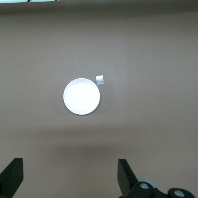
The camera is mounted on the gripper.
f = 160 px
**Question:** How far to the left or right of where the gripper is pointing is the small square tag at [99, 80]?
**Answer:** My estimate is 7.4 centimetres to the right.

